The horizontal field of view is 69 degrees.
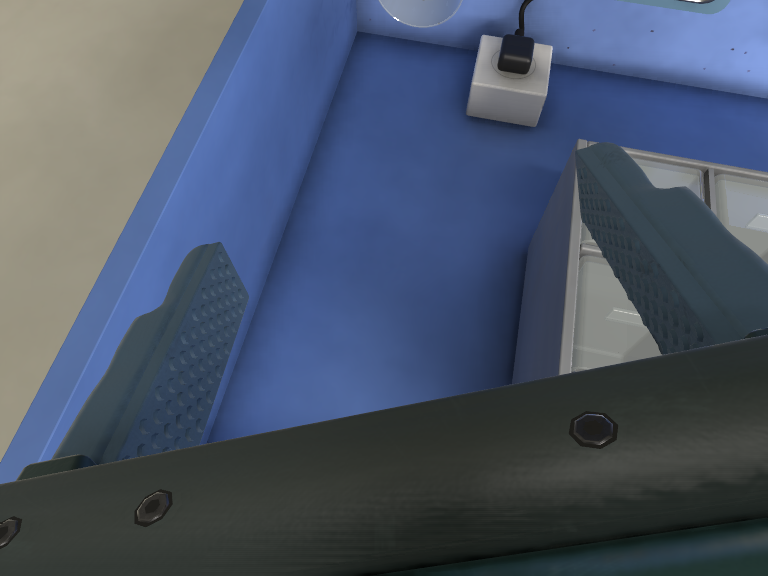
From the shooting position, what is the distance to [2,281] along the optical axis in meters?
0.578

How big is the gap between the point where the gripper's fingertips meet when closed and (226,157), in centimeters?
29.1

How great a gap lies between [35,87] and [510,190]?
602 millimetres

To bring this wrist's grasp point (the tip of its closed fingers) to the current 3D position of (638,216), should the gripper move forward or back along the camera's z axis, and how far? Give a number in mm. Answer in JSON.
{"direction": "back", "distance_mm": 43}

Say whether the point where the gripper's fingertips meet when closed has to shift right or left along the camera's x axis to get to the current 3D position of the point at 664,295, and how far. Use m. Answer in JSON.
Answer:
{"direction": "right", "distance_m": 0.044}

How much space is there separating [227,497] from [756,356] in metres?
0.060

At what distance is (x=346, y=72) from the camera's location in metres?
0.699

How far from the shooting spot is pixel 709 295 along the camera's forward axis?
8.6 cm

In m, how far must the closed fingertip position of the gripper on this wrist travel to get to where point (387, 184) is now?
0.477

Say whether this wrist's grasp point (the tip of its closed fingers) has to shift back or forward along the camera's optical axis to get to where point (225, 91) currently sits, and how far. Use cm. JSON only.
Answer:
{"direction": "forward", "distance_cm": 23.0}

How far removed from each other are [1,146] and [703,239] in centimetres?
77.4

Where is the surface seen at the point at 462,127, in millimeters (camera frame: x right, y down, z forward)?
(92, -189, 660)

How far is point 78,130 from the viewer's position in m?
0.675

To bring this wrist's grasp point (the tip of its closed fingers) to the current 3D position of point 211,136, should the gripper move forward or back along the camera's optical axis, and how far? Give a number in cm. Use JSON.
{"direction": "forward", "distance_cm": 22.3}

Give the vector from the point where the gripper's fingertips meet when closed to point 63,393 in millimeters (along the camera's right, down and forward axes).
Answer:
(-164, 69, 128)

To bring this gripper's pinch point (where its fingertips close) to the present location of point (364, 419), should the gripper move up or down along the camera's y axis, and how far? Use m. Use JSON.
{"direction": "down", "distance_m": 0.032}

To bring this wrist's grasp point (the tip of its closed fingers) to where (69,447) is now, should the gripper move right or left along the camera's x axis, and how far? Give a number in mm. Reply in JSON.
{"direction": "left", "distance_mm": 59}

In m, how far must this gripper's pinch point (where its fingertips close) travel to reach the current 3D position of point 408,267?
0.419

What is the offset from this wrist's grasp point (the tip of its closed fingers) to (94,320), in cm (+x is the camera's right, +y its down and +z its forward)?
(-15.8, 3.3, 14.7)

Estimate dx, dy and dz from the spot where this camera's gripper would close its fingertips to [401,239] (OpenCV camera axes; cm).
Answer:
(1.4, -3.5, 43.4)
